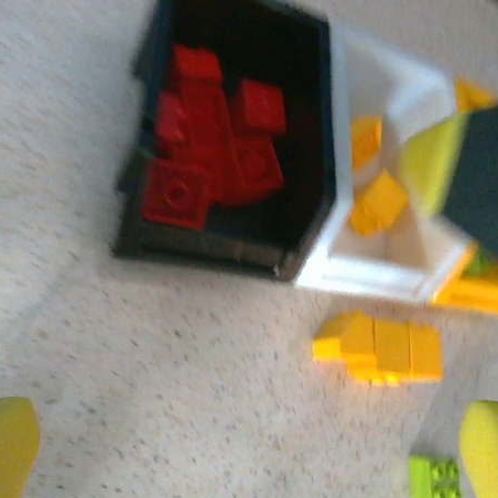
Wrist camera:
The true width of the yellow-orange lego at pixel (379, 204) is 3.5 cm.
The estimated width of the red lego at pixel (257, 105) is 3.7 cm.
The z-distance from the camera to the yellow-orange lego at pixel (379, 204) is 33.5 cm.
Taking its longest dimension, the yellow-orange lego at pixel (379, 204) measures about 5.1 cm.
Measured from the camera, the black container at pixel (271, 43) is 30.4 cm away.
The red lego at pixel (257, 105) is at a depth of 29.6 cm.
